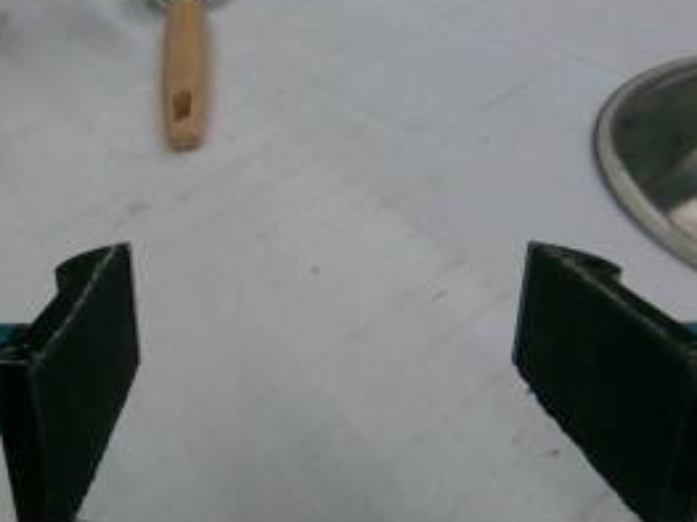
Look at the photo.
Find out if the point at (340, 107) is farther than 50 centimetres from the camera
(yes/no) No.
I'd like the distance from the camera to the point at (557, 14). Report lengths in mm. About 318 millimetres.
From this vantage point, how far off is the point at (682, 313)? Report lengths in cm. About 19.4 centimetres.
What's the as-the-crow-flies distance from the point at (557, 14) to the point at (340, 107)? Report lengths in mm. About 133 millimetres.
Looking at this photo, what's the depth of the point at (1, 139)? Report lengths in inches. About 10.7 inches.
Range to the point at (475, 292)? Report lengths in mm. About 202 millimetres.
